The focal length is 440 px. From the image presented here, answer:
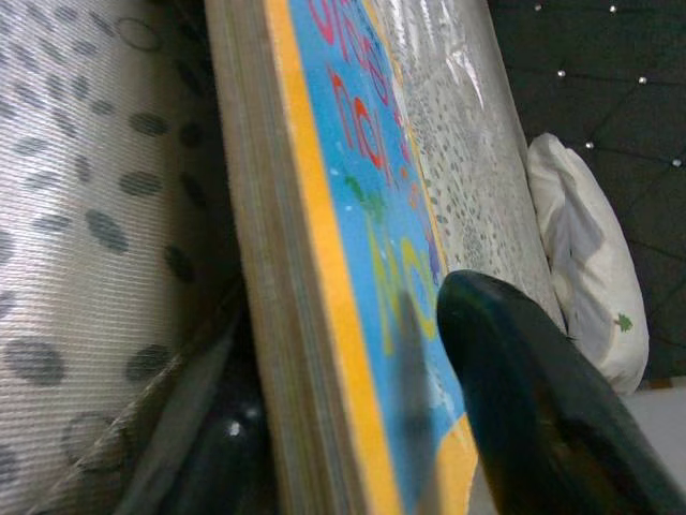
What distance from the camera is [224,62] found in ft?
0.262

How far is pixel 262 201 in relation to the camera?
2.79 inches

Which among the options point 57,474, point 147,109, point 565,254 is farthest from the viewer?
point 565,254

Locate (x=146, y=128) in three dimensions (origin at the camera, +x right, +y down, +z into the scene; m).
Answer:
(-0.040, -0.026, 0.085)

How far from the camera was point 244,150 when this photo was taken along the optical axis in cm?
7.4

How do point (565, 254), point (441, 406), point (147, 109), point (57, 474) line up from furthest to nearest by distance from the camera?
point (565, 254), point (441, 406), point (147, 109), point (57, 474)

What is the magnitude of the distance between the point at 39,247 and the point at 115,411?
0.029m

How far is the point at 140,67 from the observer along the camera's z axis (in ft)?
0.290

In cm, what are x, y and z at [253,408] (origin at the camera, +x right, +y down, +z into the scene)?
(-1.4, 2.3, 6.6)

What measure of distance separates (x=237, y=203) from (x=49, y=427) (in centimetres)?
4.3

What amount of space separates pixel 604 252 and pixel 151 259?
103.8 centimetres

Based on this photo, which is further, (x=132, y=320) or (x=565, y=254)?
(x=565, y=254)

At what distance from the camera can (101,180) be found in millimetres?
75

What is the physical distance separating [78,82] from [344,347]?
68 mm

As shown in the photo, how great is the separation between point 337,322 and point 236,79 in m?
0.048

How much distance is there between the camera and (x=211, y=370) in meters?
0.068

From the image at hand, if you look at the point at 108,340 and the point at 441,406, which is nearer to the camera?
the point at 108,340

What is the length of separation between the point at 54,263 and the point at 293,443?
4.9cm

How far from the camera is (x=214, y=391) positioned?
0.215 ft

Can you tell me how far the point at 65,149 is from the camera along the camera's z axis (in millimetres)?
73

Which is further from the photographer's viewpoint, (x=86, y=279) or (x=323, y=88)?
(x=323, y=88)

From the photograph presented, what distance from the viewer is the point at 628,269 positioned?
3.077 ft

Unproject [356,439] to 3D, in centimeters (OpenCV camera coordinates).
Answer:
(0.1, 2.6, 6.3)
